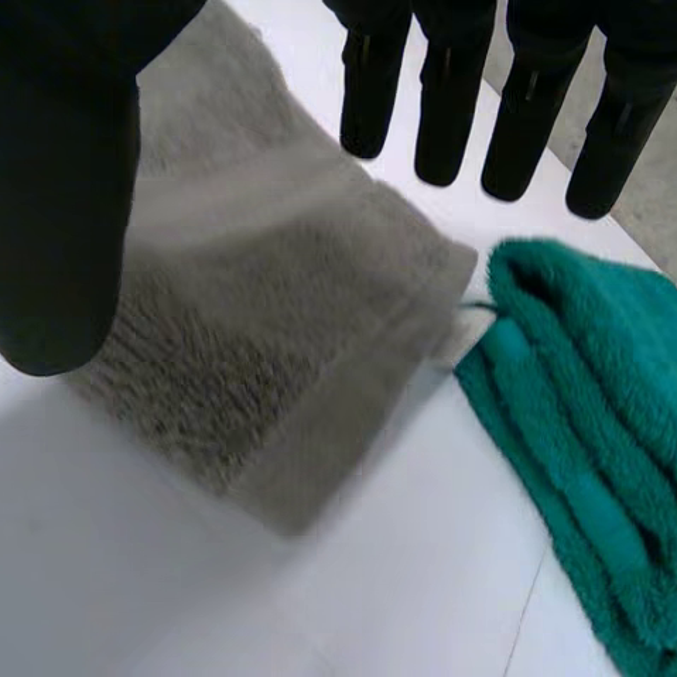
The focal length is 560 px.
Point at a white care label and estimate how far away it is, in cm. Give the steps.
Position in the image: (472, 321)
Opposite edges: (440, 368), (481, 307)
Size in pixels = sqrt((481 - 440)^2 + (368 - 307)^2) = 73 px
True size ≈ 3.2 cm
Depth = focal length * true size / size in pixels = 560 * 3.2 / 73 = 24.5 cm
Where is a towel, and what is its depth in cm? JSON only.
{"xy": [670, 488], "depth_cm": 19.2}
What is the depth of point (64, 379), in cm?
14.2
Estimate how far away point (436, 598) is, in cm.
17.2
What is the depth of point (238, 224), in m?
0.21
